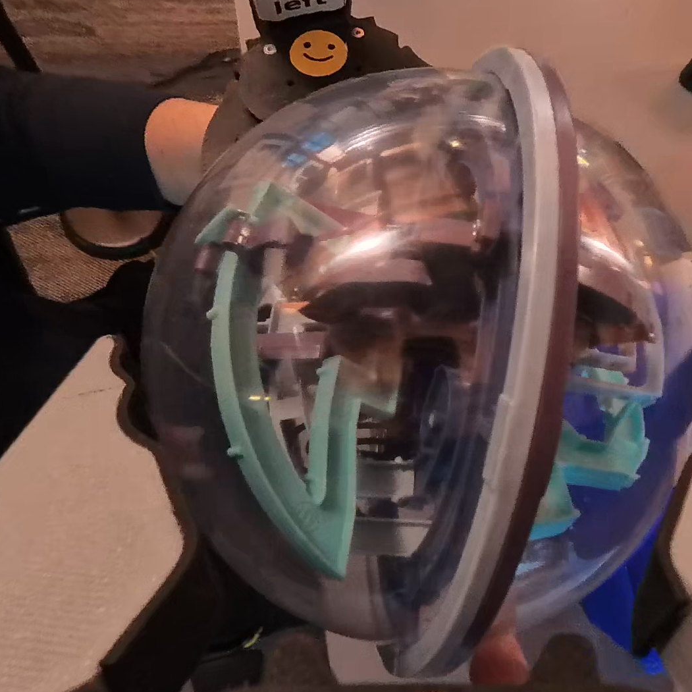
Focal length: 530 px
Query: Give the depth of point (41, 117) relative to the camera. In centimetres, please.
Result: 41.8
Query: Tell me how far it is between point (41, 117) and point (490, 413). In centimetres, please.
Result: 43.8
Query: quick check: point (591, 295) or point (173, 446) closer to cam?
Result: point (591, 295)
Query: Give an estimate of the distance between point (87, 459) and point (288, 566). In centimetres, please.
Result: 4.5
Query: Which of point (288, 566) and point (490, 413) is at the greater distance from the camera?
Result: point (288, 566)
